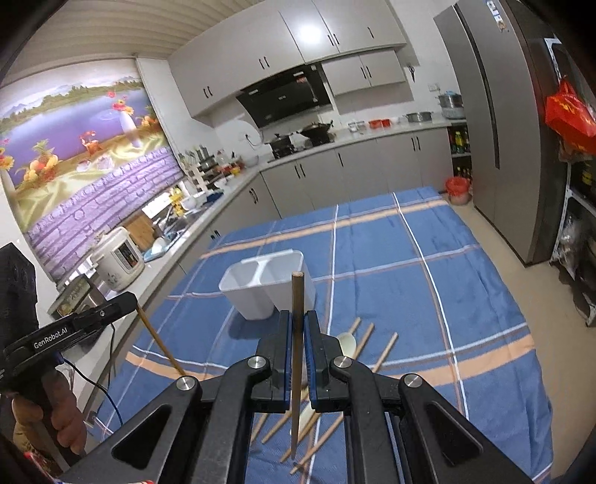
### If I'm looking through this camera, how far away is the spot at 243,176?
roughly 6.8 ft

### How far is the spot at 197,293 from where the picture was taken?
roughly 1.9 ft

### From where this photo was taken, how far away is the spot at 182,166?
roughly 6.1 ft

